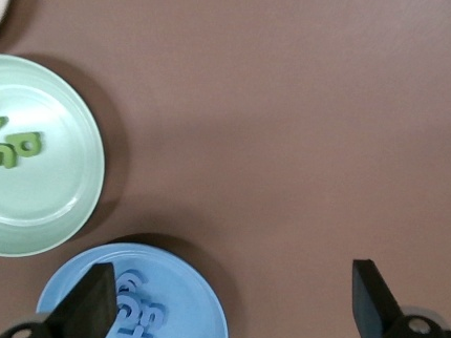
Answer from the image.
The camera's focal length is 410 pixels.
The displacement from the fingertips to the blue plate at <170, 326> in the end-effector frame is 3.2in to the left, 7.0in down and 9.0in forward.
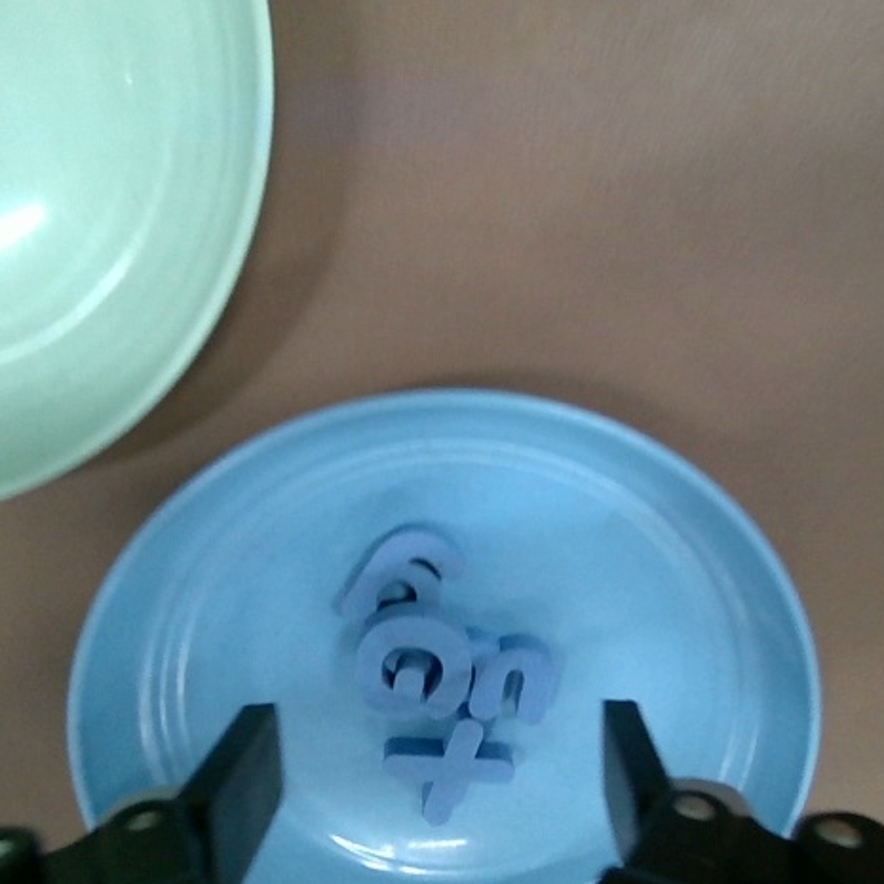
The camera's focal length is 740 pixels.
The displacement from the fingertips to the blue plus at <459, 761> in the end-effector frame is 0.1in to the right, 1.2in down and 1.6in forward.
